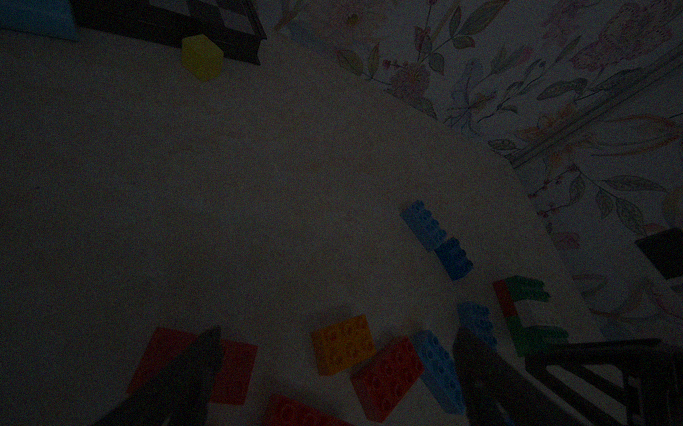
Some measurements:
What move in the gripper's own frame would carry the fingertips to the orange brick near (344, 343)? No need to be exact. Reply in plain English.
0 centimeters right, 9 centimeters down and 6 centimeters forward, gripper frame.
